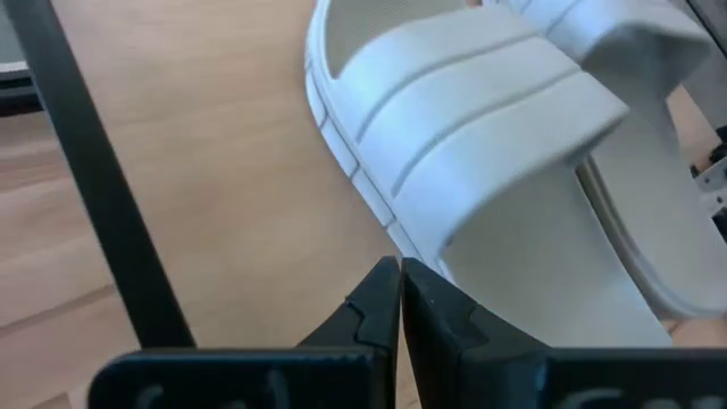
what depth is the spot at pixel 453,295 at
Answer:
Somewhere near 7.8 centimeters.
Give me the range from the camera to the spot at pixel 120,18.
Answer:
14.5 centimeters, roughly.
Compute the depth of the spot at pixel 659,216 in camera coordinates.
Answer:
17.8 centimeters.
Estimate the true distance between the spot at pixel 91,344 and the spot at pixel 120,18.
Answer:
That's roughly 19.1 centimeters.
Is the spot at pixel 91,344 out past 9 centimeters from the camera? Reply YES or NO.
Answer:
YES.
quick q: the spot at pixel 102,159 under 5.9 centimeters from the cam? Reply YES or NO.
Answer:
NO.
